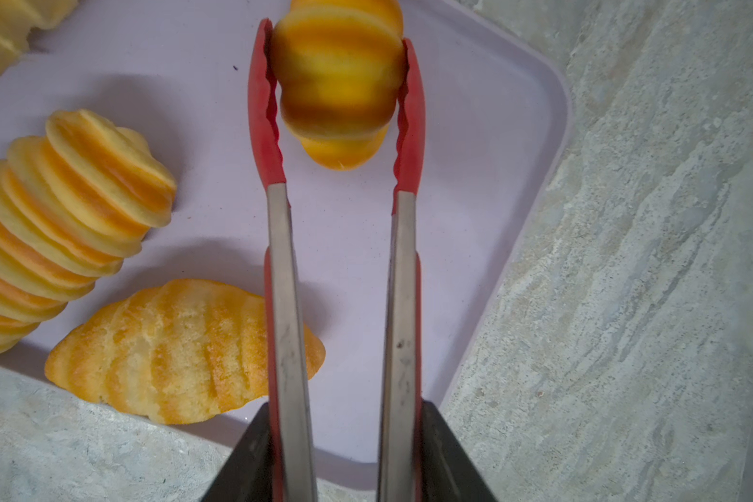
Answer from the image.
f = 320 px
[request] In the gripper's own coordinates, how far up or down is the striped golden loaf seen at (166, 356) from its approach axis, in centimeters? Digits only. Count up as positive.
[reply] -2.4
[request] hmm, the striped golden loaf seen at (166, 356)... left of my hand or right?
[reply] left
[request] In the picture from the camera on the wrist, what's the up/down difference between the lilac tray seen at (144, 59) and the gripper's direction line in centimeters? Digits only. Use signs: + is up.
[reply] +8.9
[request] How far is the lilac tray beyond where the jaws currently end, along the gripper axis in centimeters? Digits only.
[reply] 13.6
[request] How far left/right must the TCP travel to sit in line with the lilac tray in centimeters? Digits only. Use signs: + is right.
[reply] -10.6
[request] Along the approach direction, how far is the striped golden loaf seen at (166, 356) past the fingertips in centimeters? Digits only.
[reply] 4.8
